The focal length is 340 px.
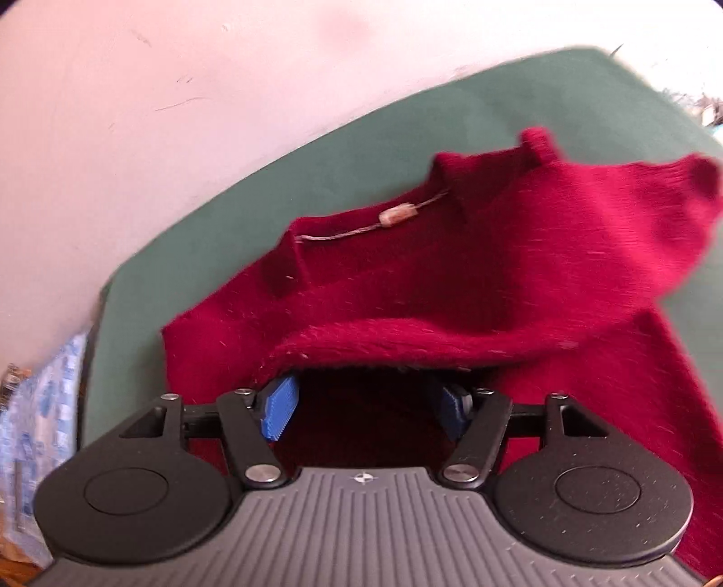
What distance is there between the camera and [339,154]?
0.29 meters

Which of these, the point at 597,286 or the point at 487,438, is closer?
the point at 487,438

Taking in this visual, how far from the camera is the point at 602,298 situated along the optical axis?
0.12m

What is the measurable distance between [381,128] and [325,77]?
77 millimetres

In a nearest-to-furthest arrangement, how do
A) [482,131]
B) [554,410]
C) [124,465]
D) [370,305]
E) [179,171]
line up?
[124,465] < [554,410] < [370,305] < [482,131] < [179,171]

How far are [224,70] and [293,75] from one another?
6.7cm

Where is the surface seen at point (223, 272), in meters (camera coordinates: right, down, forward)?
(-0.122, -0.022, 0.264)

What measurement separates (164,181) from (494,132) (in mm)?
337

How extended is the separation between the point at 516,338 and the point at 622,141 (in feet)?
0.69

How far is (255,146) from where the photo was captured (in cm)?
31.2

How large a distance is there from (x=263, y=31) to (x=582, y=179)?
283mm

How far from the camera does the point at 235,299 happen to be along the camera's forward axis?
223 millimetres

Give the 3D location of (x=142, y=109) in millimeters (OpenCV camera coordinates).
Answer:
(-226, -188, 240)

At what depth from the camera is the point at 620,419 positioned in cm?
9.9

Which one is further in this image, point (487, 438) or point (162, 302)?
point (162, 302)

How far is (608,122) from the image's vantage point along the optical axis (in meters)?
0.20

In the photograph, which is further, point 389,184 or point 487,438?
point 389,184

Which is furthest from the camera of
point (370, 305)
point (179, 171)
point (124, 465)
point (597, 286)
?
point (179, 171)

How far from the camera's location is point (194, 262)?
29.3cm

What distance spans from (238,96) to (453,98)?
0.21 meters

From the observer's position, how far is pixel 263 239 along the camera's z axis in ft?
0.87

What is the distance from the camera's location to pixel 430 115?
277 mm

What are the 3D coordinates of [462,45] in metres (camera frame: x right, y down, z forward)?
(0.096, -0.258, 0.264)
